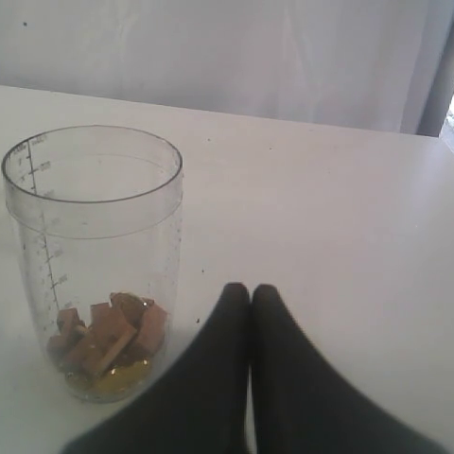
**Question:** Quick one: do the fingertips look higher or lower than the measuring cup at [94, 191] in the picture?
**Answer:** lower

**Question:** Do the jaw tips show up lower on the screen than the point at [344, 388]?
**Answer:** no

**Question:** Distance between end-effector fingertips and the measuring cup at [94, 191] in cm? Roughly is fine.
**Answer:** 17 cm

